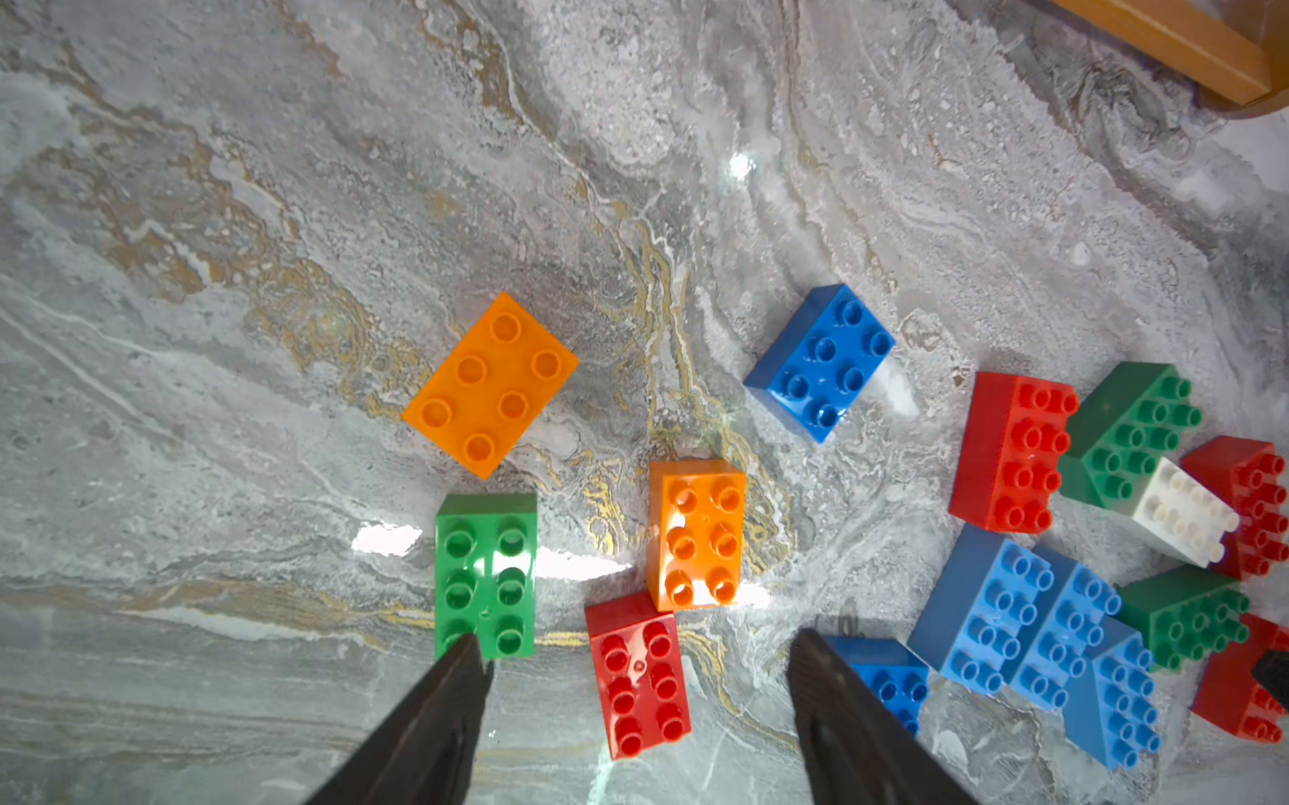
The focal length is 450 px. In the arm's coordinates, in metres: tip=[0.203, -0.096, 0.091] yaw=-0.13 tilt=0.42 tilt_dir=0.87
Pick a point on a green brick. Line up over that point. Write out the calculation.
Green brick: pixel (485, 575)
Going straight down, the gripper lands at: (589, 511)
Gap right in the picture ≈ -0.037 m
Gap up in the picture ≈ -0.010 m
Picture right, in the arm's axes = (cos(yaw), sin(yaw)) = (cos(-0.13), sin(-0.13)) = (0.992, -0.130)
Picture up, in the arm's axes = (-sin(yaw), cos(yaw)) = (0.130, 0.992)
Move = gap right × picture right + gap up × picture up = -0.037 × (0.992, -0.130) + (-0.010) × (0.130, 0.992) = (-0.038, -0.005) m
Target = tip + move = (0.203, -0.096) + (-0.038, -0.005) = (0.165, -0.101) m
Length of the move = √((-0.038)² + (-0.005)²) = 0.038 m
Lined up before the move (within 0.02 m)? 0.038 ≥ 0.02, so no
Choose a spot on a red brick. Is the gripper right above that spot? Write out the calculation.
Red brick: pixel (638, 676)
Going straight down, the gripper lands at: (589, 511)
Gap right in the picture ≈ 0.014 m
Gap up in the picture ≈ -0.054 m
Picture right, in the arm's axes = (cos(yaw), sin(yaw)) = (cos(-0.13), sin(-0.13)) = (0.992, -0.130)
Picture up, in the arm's axes = (-sin(yaw), cos(yaw)) = (0.130, 0.992)
Move = gap right × picture right + gap up × picture up = 0.014 × (0.992, -0.130) + (-0.054) × (0.130, 0.992) = (0.007, -0.055) m
Target = tip + move = (0.203, -0.096) + (0.007, -0.055) = (0.210, -0.151) m
Length of the move = √(0.007² + (-0.055)²) = 0.055 m
Lined up (within 0.02 m)? 0.055 ≥ 0.02, so no
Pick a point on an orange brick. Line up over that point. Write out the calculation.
Orange brick: pixel (695, 534)
Going straight down, the gripper lands at: (589, 511)
Gap right in the picture ≈ 0.035 m
Gap up in the picture ≈ -0.004 m
Picture right, in the arm's axes = (cos(yaw), sin(yaw)) = (cos(-0.13), sin(-0.13)) = (0.992, -0.130)
Picture up, in the arm's axes = (-sin(yaw), cos(yaw)) = (0.130, 0.992)
Move = gap right × picture right + gap up × picture up = 0.035 × (0.992, -0.130) + (-0.004) × (0.130, 0.992) = (0.034, -0.009) m
Target = tip + move = (0.203, -0.096) + (0.034, -0.009) = (0.237, -0.105) m
Length of the move = √(0.034² + (-0.009)²) = 0.035 m
Lined up before the move (within 0.02 m)? 0.035 ≥ 0.02, so no
